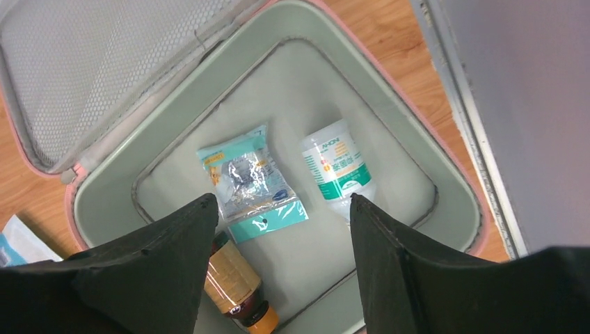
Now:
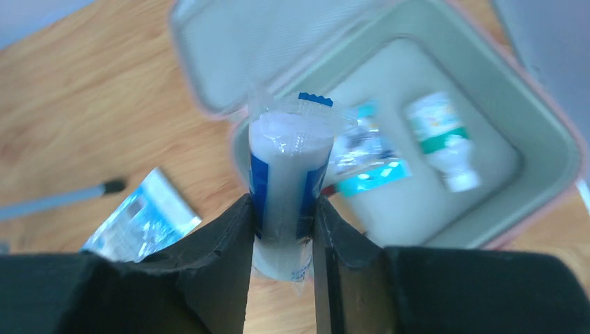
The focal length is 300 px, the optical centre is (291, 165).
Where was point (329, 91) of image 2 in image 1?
[211, 113]
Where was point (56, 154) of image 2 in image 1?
out of view
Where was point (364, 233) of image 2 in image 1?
[265, 279]
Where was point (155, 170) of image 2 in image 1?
[15, 218]
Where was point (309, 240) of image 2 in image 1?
moved
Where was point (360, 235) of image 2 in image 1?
on the gripper
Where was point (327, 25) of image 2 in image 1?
[165, 50]
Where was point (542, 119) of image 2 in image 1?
[446, 169]
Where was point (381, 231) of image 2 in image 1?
[283, 276]
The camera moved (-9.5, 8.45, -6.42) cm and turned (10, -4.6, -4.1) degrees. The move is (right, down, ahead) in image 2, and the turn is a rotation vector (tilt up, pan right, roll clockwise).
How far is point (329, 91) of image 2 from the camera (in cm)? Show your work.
In image 1: (211, 113)
Lens distortion: small
Corrected for the turn = (211, 113) rotated by (-10, 4.6, 4.1) degrees = (239, 162)
Shift in x = 239 - 329 = -90 px
Pixels from centre = 239 - 291 = -52 px
Depth = (focal length * move right - pixels from centre * move ahead) / shift = (300 * (-9.5) - (-52) * (-6.42)) / (-90) = (-2850 - 333.84) / (-90) = -3183.84 / (-90) = 35.4 cm
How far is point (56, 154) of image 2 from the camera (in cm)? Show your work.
In image 1: out of view, so can't triangulate
Estimated depth ≈ 42.6 cm
